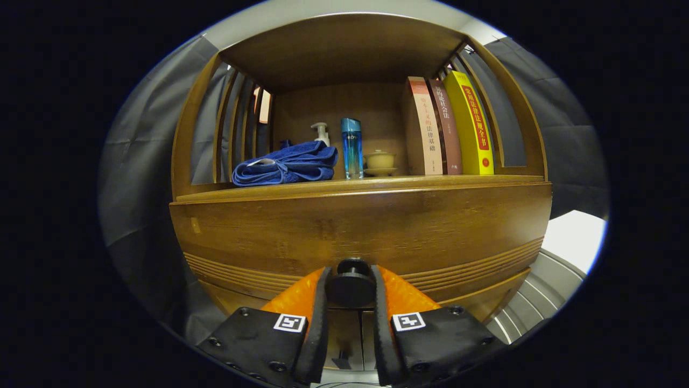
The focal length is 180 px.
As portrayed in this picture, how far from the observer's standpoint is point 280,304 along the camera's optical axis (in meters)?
0.084

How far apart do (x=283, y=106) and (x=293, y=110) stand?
0.046 m

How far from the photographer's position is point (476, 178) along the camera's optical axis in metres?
0.140

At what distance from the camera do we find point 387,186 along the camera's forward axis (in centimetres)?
14.4

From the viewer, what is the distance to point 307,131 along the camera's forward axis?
507 millimetres

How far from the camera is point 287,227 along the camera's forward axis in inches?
5.91

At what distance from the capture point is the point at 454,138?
0.318m

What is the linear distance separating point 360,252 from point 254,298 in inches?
6.16

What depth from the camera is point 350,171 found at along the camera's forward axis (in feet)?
1.526

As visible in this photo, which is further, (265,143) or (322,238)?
(265,143)

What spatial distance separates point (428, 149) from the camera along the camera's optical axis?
32.9cm

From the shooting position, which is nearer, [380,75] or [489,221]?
[489,221]

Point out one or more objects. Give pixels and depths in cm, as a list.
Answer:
- small round black knob (351, 284): 11.3 cm
- tabletop (356, 186): 14.6 cm

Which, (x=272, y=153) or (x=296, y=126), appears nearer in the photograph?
(x=272, y=153)

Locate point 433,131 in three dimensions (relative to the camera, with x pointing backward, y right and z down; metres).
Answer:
(-0.319, 0.177, -0.171)

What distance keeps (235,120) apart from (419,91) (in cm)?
44.2

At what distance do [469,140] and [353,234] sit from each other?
0.322m

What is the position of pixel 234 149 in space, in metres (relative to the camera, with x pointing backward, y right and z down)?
(-0.329, -0.269, -0.139)
